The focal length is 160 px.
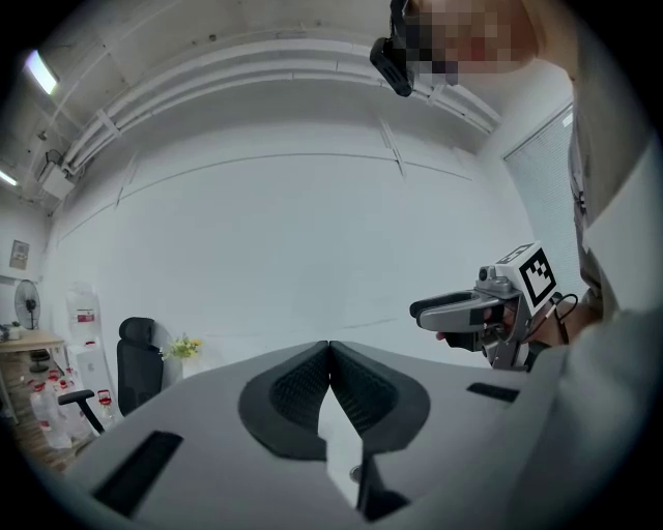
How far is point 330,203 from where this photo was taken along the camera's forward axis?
32.97 inches

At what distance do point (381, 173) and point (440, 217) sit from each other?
50.6 cm

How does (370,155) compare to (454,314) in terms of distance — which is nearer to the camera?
(454,314)

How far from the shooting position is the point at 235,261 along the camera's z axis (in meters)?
0.727

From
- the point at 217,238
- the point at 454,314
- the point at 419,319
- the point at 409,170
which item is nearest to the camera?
the point at 454,314

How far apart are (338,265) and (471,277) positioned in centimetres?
96.2

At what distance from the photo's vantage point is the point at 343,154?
3.007 feet

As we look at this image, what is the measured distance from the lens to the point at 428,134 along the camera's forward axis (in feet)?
3.695

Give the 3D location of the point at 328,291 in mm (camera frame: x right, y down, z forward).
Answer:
(-12, 130, 754)

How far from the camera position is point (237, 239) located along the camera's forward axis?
2.450 ft

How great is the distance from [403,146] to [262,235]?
1.265 meters

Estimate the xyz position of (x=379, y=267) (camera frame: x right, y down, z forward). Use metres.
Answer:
(0.256, 0.014, 0.805)

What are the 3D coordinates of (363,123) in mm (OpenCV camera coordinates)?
(266, -1187, 1032)

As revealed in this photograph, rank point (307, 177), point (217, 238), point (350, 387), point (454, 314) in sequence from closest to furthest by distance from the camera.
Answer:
point (350, 387) → point (454, 314) → point (217, 238) → point (307, 177)

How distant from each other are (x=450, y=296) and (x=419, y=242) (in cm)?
76.5

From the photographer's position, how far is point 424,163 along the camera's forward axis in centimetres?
100.8

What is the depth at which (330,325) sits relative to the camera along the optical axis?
72.6cm

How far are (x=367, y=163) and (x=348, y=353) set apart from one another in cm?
113.9

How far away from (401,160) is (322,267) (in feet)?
3.207

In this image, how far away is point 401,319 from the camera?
771 mm

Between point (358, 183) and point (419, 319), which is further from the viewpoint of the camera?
point (358, 183)

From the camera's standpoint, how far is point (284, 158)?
86.0 cm

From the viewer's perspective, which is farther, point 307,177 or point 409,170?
point 409,170
